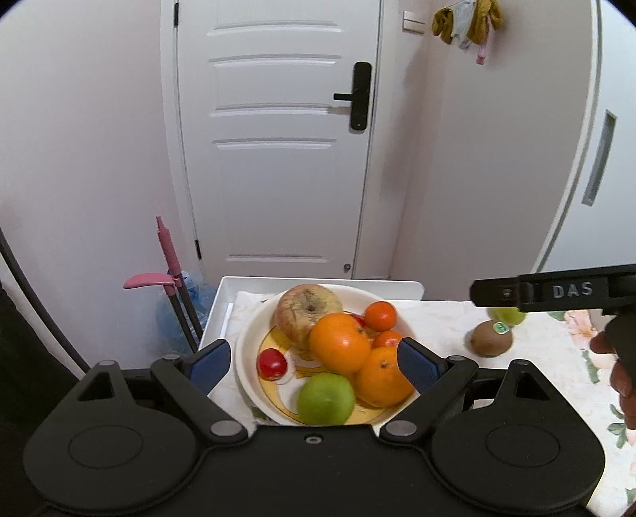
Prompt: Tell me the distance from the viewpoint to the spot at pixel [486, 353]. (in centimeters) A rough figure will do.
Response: 32 centimeters.

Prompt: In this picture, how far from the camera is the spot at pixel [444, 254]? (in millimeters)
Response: 893 millimeters.

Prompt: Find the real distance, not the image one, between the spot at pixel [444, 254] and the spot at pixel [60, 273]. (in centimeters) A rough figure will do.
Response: 109 centimeters.

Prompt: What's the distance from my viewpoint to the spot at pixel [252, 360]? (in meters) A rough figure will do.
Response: 0.30 meters.

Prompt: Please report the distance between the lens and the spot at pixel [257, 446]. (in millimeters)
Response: 55 millimeters.

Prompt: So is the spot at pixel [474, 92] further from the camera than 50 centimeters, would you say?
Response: Yes.

